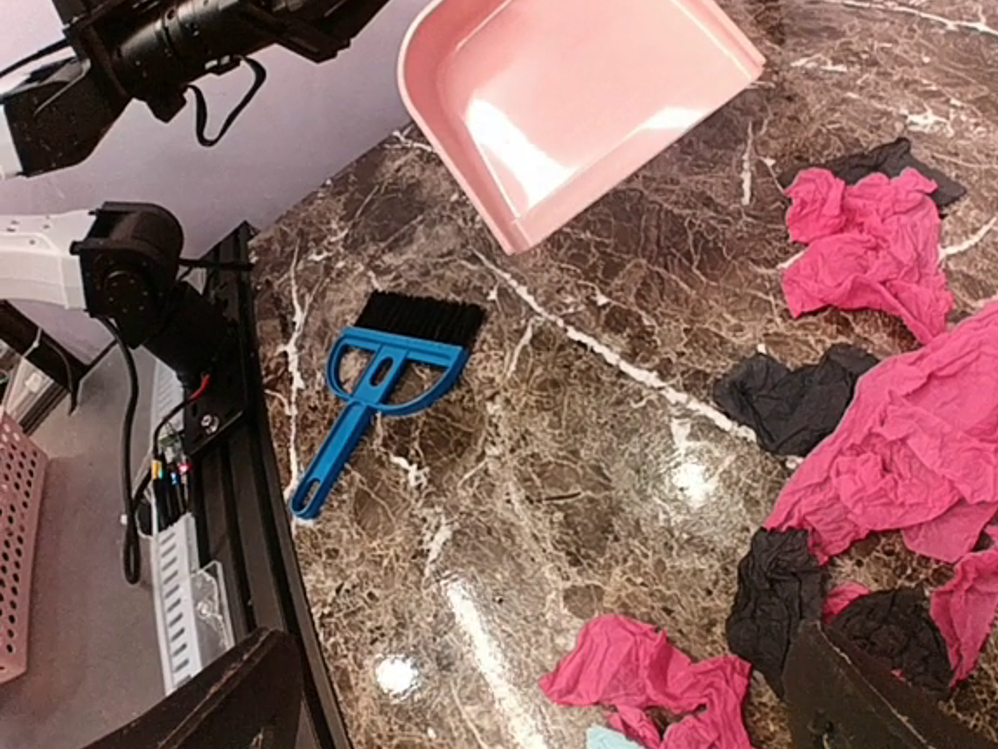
Q: Scanning the photo from the right edge inward, does the pink scrap at <871, 231> show up later than the dustpan at <553, 66>?
A: No
Q: Imagine looking back at the camera from the far side of the scene. Would the dustpan at <553, 66> be on your left or right compared to the pink scrap at <871, 231>?
A: Right
Q: Ranking the objects by how close they appear to the image's bottom edge, closest first, does the dustpan at <553, 66> rank above the blue brush at <404, 331>?
A: No
Q: Cropping away the lower part of the picture bit by bit, which of the dustpan at <553, 66> or the pink scrap at <871, 231> is the last to remain?
A: The dustpan
